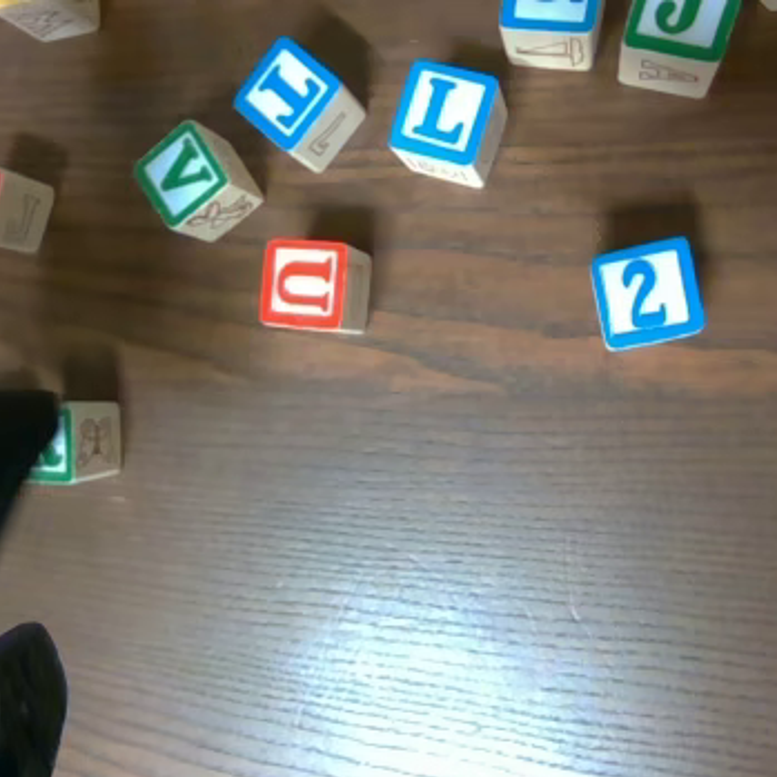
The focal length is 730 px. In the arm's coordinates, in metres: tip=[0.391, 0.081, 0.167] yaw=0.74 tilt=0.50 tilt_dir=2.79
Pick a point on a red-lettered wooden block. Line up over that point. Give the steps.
Red-lettered wooden block: at (317, 270)
Where the gripper would land: (519, 499)
Offset right in the picture: about -0.066 m
Offset up in the picture: about 0.081 m
Picture right, in the arm's axes = (cos(yaw), sin(yaw)) = (cos(0.74), sin(0.74)) = (0.738, 0.674)
Picture up, in the arm's axes = (-sin(yaw), cos(yaw)) = (-0.674, 0.738)
Move = offset right * picture right + offset up * picture up = -0.066 * (0.738, 0.674) + 0.081 * (-0.674, 0.738) = (-0.103, 0.015) m
Goal = tip + move = (0.391, 0.081) + (-0.103, 0.015) = (0.288, 0.096) m
Distance to move = sqrt((-0.103)^2 + 0.015^2) = 0.104 m
Lined up to begin with (within 0.02 m)? 0.104 >= 0.02, so no
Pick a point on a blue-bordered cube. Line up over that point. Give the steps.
Blue-bordered cube: at (535, 41)
Where the gripper would land: (519, 499)
Offset right in the picture: about 0.007 m
Offset up in the picture: about 0.153 m
Picture right, in the arm's axes = (cos(yaw), sin(yaw)) = (cos(0.74), sin(0.74)) = (0.738, 0.674)
Picture up, in the arm's axes = (-sin(yaw), cos(yaw)) = (-0.674, 0.738)
Move = offset right * picture right + offset up * picture up = 0.007 * (0.738, 0.674) + 0.153 * (-0.674, 0.738) = (-0.098, 0.118) m
Goal = tip + move = (0.391, 0.081) + (-0.098, 0.118) = (0.293, 0.199) m
Distance to move = sqrt((-0.098)^2 + 0.118^2) = 0.153 m
Lined up to begin with (within 0.02 m)? 0.153 >= 0.02, so no
